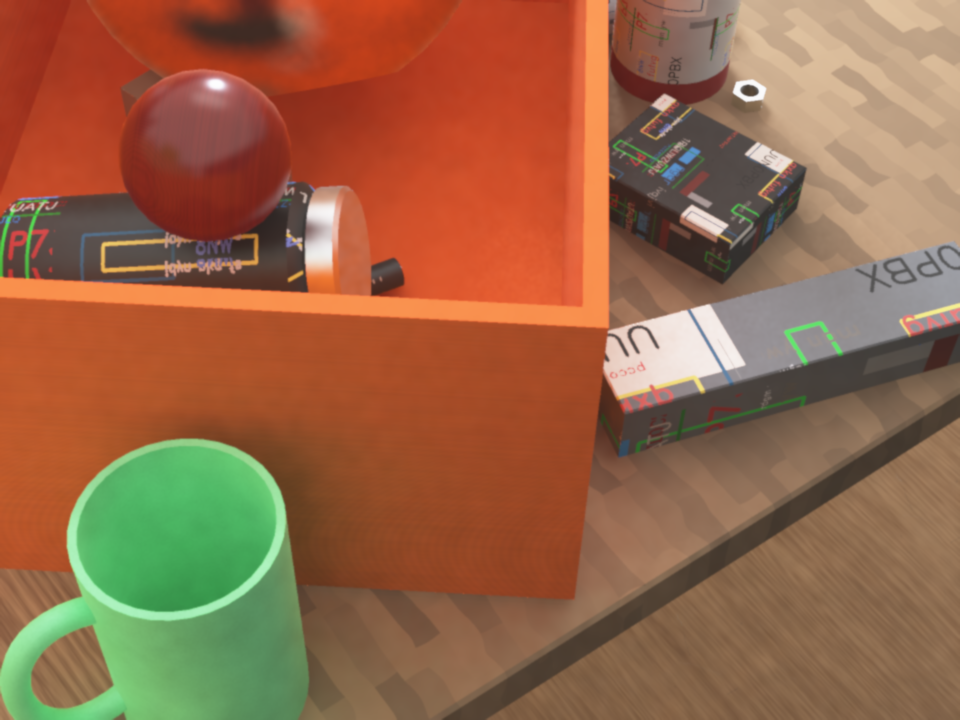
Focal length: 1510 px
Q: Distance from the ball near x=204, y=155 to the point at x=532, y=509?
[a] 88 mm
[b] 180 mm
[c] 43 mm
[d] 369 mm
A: [b]
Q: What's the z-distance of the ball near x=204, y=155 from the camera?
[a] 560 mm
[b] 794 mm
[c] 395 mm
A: [a]
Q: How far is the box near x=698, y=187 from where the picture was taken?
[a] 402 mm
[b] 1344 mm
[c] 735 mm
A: [c]
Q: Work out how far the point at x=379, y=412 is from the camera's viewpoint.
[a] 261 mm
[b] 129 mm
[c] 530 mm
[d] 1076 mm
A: [c]
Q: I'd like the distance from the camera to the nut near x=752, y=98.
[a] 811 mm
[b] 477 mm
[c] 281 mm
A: [a]
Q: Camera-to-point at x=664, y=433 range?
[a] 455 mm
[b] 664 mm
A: [b]
